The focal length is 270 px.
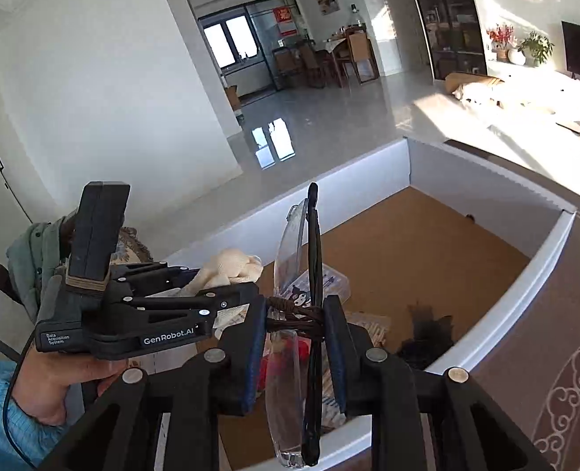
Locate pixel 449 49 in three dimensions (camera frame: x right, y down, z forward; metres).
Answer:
(1.838, -2.155, 2.206)

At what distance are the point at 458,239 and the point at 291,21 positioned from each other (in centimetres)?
572.6

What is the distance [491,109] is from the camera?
1.805 metres

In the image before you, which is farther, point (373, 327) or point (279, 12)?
point (279, 12)

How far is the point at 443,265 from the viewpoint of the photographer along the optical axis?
0.305 meters

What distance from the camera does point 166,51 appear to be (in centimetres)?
141.6

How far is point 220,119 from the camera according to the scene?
3.131 metres

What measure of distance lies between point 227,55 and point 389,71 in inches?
115.84

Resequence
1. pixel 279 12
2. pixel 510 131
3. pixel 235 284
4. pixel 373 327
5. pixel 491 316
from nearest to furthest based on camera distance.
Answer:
pixel 491 316 → pixel 235 284 → pixel 373 327 → pixel 510 131 → pixel 279 12

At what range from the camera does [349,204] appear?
1.402 ft

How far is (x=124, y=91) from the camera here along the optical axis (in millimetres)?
1423

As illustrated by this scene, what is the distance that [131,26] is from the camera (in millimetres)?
1202

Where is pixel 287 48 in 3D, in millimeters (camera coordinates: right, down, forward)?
(-52, -3434, 4179)

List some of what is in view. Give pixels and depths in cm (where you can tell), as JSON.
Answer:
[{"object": "brown table", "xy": [554, 328]}, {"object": "box", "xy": [510, 297], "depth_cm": 15.2}, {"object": "clear plastic case", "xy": [333, 279]}]

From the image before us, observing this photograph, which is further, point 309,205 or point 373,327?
point 373,327

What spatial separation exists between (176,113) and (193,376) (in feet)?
6.616

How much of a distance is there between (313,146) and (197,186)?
1039 millimetres

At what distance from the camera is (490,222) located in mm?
312
